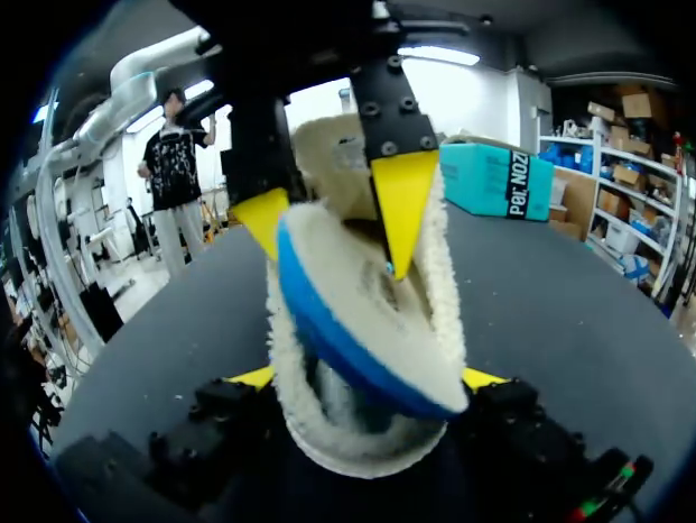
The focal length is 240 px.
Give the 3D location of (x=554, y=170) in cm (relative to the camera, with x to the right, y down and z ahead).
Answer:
(46.0, -22.3, 34.9)

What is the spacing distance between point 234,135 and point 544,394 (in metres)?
0.205

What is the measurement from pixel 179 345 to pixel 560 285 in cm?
37.0

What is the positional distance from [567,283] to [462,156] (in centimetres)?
35.1

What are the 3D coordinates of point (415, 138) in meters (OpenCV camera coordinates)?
(0.024, -0.046, 0.077)

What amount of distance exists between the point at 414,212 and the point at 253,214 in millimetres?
57

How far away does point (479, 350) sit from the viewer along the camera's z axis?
0.124 m

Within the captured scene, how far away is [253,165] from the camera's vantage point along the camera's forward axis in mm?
87

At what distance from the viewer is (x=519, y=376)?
9.9cm

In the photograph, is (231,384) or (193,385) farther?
(193,385)

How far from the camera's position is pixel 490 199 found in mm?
397

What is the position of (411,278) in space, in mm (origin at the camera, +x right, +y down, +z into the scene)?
(28, 7, 99)

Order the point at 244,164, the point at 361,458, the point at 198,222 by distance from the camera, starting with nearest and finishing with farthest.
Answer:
the point at 361,458 → the point at 244,164 → the point at 198,222

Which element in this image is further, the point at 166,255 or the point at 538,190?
the point at 166,255

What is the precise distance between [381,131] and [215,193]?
3625 mm

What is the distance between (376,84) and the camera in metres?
0.069

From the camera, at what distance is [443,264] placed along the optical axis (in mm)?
95

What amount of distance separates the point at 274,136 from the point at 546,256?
0.348m

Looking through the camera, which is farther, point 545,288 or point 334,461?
point 545,288

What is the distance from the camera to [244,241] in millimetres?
350

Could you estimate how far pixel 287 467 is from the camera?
0.232ft

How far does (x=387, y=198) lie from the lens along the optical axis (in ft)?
0.222

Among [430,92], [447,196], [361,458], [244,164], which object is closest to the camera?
[361,458]
